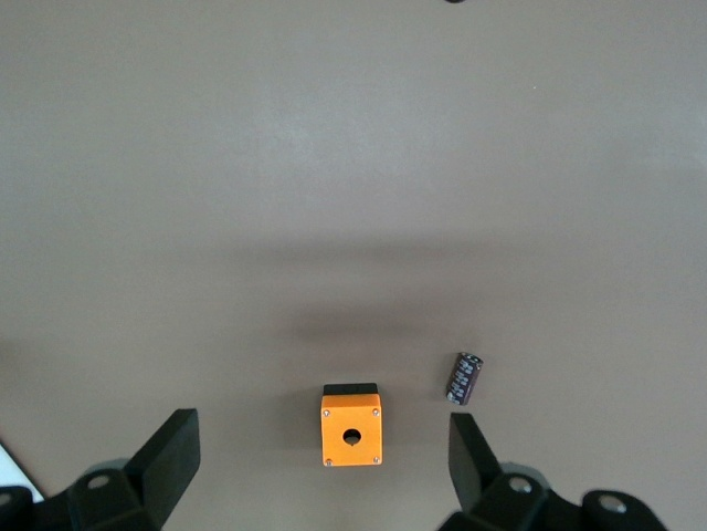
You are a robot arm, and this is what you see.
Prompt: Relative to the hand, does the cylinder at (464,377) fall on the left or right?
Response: Right, as far as I can tell.

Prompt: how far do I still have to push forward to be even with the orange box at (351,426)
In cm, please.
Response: The orange box at (351,426): 33.0 centimetres.

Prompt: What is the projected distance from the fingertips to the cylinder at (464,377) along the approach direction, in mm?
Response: That'd be 365 millimetres.

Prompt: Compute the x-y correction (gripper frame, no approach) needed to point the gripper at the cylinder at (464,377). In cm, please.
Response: The alignment correction needed for the cylinder at (464,377) in gripper coordinates is 15.2 centimetres to the right and 12.4 centimetres down.

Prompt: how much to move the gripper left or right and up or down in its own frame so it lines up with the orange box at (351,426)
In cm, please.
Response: It's 0.9 centimetres to the right and 17.0 centimetres down.

